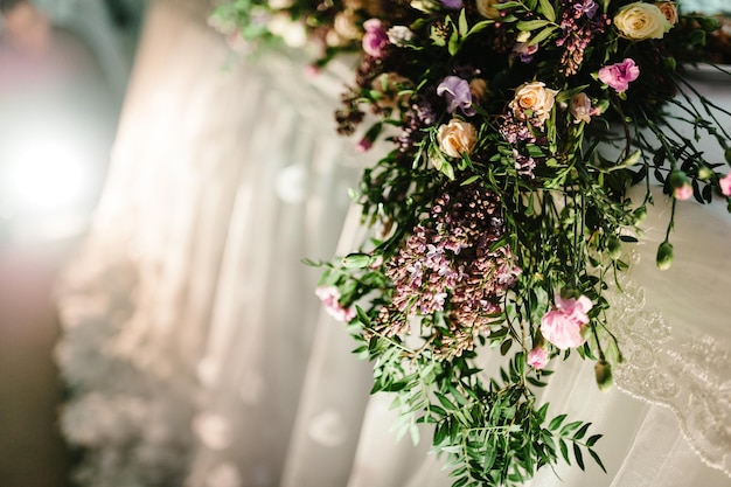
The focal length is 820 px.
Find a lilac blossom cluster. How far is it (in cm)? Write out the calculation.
Position in the image: (453, 270)
Opposite edges: (434, 354), (479, 186)
Size in pixels = √((479 - 434)² + (354 - 186)²) = 174 px
True size ≈ 16.5 cm
Depth = focal length · true size / size in pixels = 820 · 16.5 / 174 = 77.8 cm
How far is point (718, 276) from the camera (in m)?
0.710
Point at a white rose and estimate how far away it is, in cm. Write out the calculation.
Position in the image: (533, 102)
Opposite edges: (509, 105), (555, 97)
Size in pixels = √((555 - 509)² + (105 - 97)²) = 47 px
True size ≈ 4.1 cm
Depth = focal length · true size / size in pixels = 820 · 4.1 / 47 = 71.5 cm
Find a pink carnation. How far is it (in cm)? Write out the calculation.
Position in the image: (566, 322)
Opposite edges: (552, 342), (584, 296)
Size in pixels = √((584 - 552)² + (342 - 296)²) = 56 px
True size ≈ 4.7 cm
Depth = focal length · true size / size in pixels = 820 · 4.7 / 56 = 68.8 cm
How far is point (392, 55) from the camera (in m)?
0.930
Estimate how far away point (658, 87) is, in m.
0.874
